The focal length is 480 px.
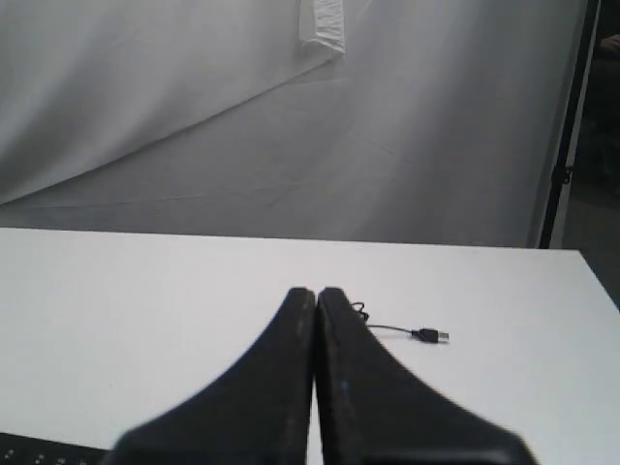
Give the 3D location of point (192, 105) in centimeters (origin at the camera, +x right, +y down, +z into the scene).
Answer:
(-25.9, -23.9, 106.3)

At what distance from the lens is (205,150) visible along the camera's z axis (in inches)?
43.86

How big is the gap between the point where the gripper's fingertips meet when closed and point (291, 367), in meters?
0.044

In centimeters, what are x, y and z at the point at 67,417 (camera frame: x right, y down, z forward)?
(-22.9, 19.3, 45.6)

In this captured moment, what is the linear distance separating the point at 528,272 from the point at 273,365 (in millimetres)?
636

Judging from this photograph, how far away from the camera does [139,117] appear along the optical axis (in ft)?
3.551

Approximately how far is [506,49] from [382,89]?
258mm

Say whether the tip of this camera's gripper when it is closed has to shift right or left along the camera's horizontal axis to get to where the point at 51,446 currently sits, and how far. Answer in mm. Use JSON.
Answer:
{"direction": "left", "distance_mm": 217}

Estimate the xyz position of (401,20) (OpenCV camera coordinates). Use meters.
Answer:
(0.186, -0.386, 0.967)

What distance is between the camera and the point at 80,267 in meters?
0.678

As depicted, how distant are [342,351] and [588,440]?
1.465 feet

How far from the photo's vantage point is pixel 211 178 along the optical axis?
1.146 metres

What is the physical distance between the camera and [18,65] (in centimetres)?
103.9

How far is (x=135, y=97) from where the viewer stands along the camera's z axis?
3.481ft

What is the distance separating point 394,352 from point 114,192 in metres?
0.894

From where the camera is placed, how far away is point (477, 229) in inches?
45.87

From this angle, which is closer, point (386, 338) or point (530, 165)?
point (386, 338)

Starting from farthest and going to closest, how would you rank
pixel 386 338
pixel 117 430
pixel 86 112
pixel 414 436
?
pixel 86 112 > pixel 386 338 > pixel 117 430 > pixel 414 436

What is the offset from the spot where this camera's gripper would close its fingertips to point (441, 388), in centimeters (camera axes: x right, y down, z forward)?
(12.8, 14.0, 35.3)

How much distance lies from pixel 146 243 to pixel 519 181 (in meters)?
0.833

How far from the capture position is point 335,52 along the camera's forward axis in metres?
1.001

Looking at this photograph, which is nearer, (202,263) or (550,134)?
(202,263)

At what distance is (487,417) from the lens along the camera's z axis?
0.444 meters

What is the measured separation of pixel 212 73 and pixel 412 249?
0.603m

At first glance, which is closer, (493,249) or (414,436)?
(414,436)

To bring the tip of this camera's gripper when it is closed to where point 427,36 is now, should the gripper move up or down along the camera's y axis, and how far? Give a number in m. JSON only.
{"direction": "up", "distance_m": 0.392}

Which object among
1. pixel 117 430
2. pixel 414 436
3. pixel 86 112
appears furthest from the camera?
pixel 86 112
